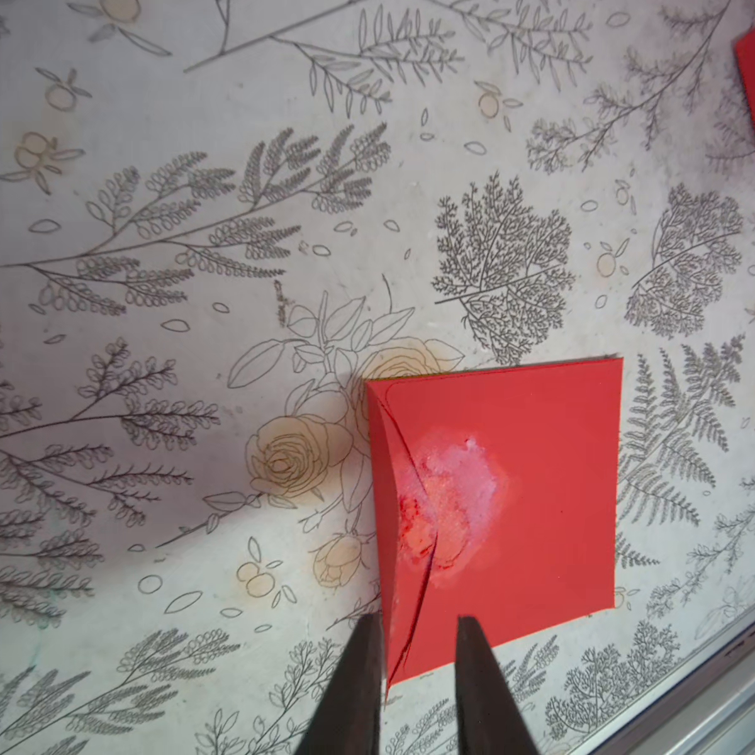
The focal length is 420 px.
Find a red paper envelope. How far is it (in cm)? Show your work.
Pixel: (492, 447)
Opposite edges: (494, 370), (512, 639)
Apparent size = √((512 - 494)² + (639 - 370)²) = 270 px
True size ≈ 10.5 cm
Depth = focal length · true size / apparent size = 420 · 10.5 / 270 = 16.3 cm
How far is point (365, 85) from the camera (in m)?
0.131
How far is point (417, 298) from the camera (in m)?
0.146
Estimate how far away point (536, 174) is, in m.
0.154
